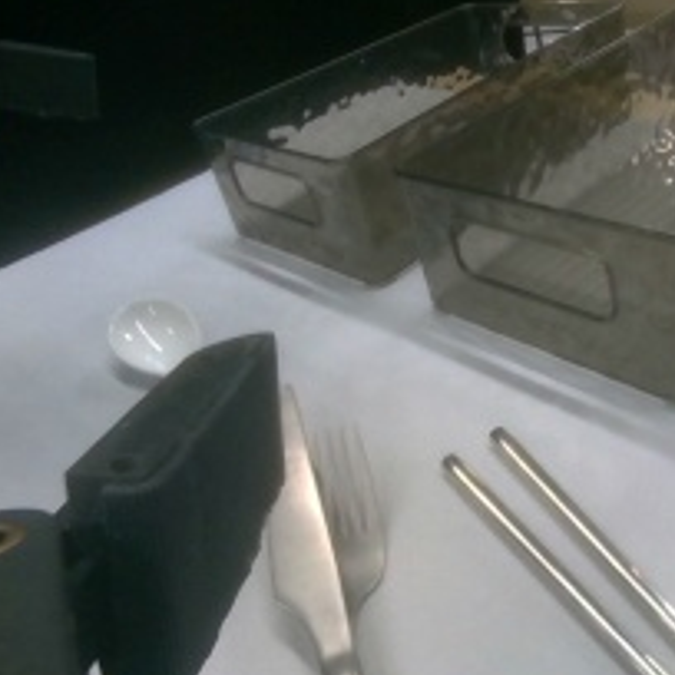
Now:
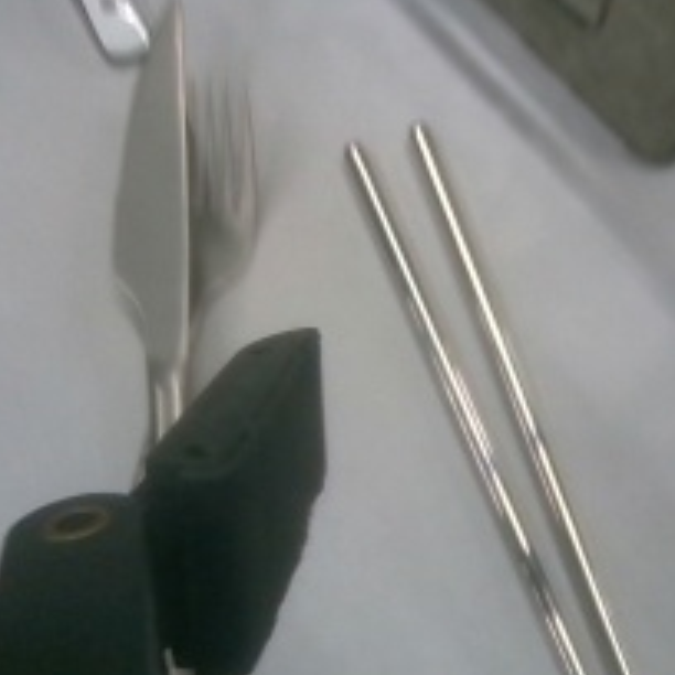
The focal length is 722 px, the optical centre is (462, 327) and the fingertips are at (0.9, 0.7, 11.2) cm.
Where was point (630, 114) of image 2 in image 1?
[660, 376]
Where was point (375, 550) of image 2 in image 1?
out of view
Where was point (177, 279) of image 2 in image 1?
[333, 586]
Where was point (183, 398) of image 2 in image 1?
out of view
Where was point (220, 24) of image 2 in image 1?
[318, 406]
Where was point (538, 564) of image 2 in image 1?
out of view
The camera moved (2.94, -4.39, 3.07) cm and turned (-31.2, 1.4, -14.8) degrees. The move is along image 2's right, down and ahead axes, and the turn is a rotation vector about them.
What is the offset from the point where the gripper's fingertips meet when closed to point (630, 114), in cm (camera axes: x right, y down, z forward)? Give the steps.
Same point in image 1: (660, 376)
Lens distortion: small
With the camera's turn undone = (660, 376) rotated by (31.2, -1.4, 14.8) degrees = (694, 16)
Disparity in y = 16 - 114 = -98 px
Pixels from centre = 16 - 327 = -311 px
Depth = (focal length × move down - pixels from centre × move ahead) / disparity = (722 × (-4.39) - (-311) × 3.07) / (-98) = (-3169.58 - (-954.77)) / (-98) = -2214.81 / (-98) = 22.6 cm
Right of the camera = (x - centre x) × depth / focal length = (630 - 462) × 22.6 / 722 = 5.3 cm
Down from the camera = (y - centre y) × depth / focal length = (114 - 327) × 22.6 / 722 = -6.7 cm
Offset = (right, down, depth) - fingertips = (5.3, -6.7, 22.6) - (0.9, 0.7, 11.2) = (4.4, -7.4, 11.4) cm
Between the fingers? no
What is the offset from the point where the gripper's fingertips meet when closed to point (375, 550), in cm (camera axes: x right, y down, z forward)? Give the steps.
Same point in image 1: out of view, so can't triangulate
Depth by eye ≈ 18.4 cm
Right of the camera = (x - centre x) × depth / focal length = (375 - 462) × 18.4 / 722 = -2.2 cm
Down from the camera = (y - centre y) × depth / focal length = (550 - 327) × 18.4 / 722 = 5.7 cm
Offset = (right, down, depth) - fingertips = (-2.2, 5.7, 18.4) - (0.9, 0.7, 11.2) = (-3.1, 5.0, 7.2) cm
Between the fingers? no
